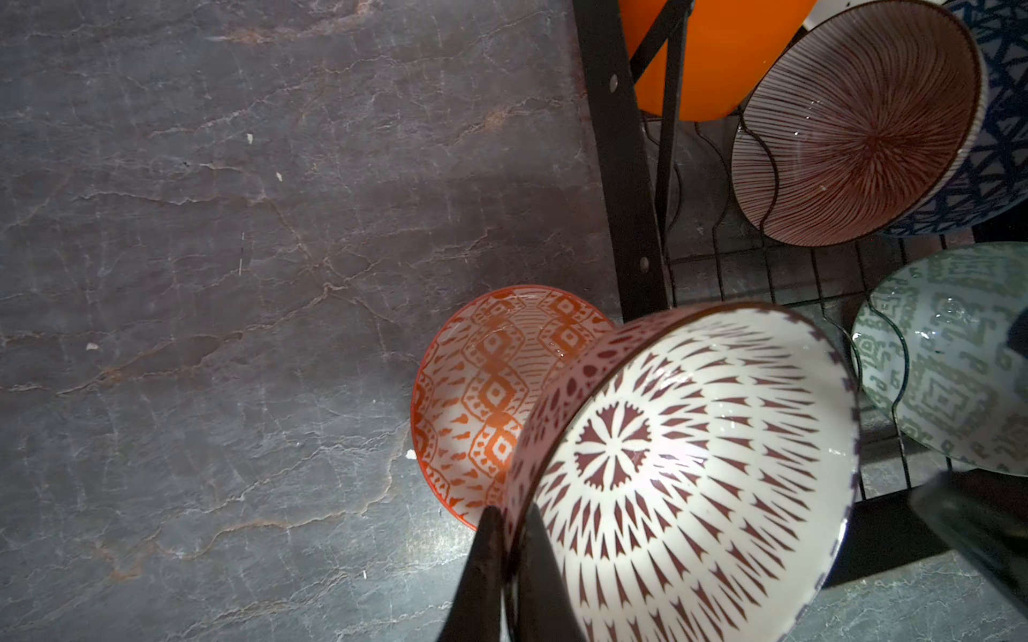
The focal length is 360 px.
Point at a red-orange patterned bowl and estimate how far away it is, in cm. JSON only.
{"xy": [483, 390], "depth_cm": 18.9}
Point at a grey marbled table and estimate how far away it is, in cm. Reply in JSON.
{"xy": [222, 277], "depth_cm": 21.6}
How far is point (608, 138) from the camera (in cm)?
20.9
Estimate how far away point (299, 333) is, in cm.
21.8
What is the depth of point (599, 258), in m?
0.247
